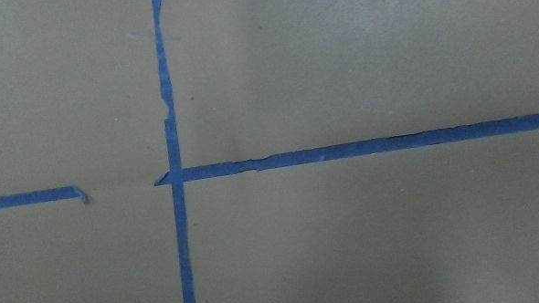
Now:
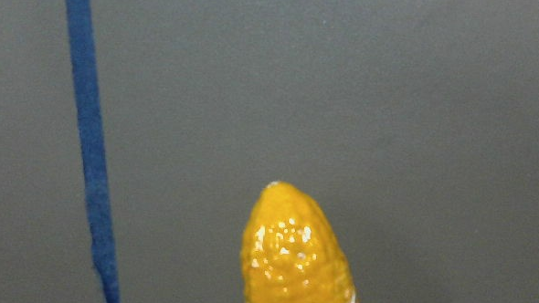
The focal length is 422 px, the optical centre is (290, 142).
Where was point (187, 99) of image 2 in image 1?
out of view
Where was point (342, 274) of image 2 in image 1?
out of view
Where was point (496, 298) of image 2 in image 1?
out of view
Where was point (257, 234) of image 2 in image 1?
out of view
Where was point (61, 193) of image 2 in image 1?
out of view
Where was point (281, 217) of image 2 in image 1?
out of view
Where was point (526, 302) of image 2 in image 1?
out of view
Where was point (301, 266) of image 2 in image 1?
out of view
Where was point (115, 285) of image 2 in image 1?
out of view
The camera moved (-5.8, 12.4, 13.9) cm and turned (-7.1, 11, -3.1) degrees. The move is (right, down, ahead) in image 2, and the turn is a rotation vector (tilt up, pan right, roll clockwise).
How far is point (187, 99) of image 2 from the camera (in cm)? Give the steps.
In image 1: out of view, so can't triangulate
Depth ~ 16.9 cm
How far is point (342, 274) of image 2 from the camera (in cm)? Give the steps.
In image 1: out of view, so can't triangulate
Depth ~ 13.0 cm
